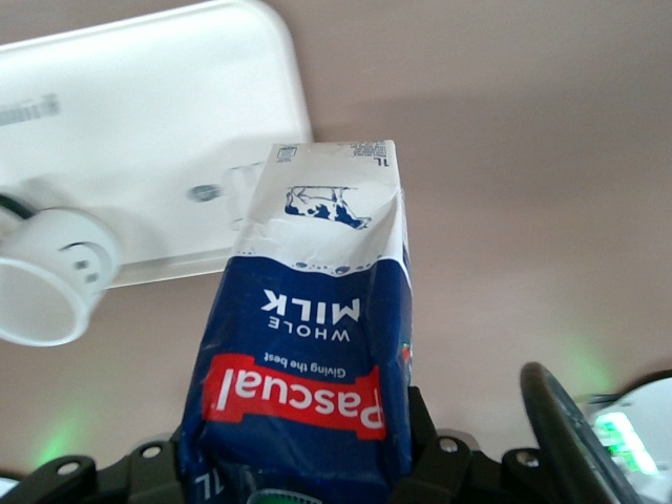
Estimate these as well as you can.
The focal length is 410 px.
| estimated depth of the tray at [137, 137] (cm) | 33.1 |
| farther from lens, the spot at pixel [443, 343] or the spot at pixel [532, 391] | spot at pixel [443, 343] |
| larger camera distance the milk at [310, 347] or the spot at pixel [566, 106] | spot at pixel [566, 106] |
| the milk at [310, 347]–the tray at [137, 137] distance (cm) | 28.4 |
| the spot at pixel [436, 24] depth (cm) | 28.8 |
